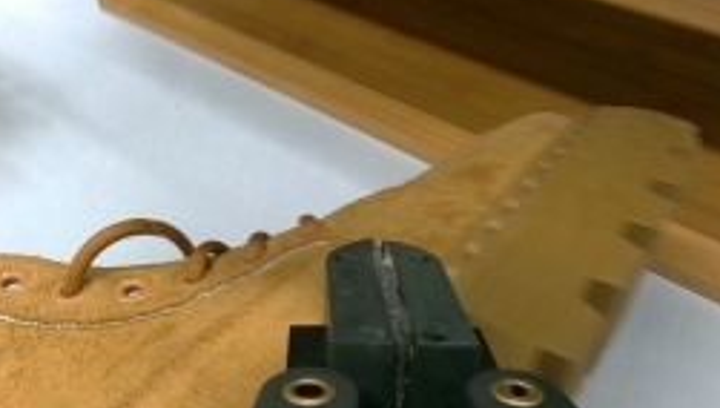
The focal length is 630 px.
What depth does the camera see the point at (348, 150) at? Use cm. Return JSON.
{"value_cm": 31.5}
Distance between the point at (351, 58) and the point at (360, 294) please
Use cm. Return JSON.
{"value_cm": 28.0}
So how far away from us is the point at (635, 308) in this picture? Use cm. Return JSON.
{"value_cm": 24.3}
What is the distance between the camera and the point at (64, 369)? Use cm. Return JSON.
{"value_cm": 18.2}
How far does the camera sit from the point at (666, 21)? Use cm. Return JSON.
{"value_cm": 36.1}
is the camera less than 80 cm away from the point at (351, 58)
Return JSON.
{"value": true}
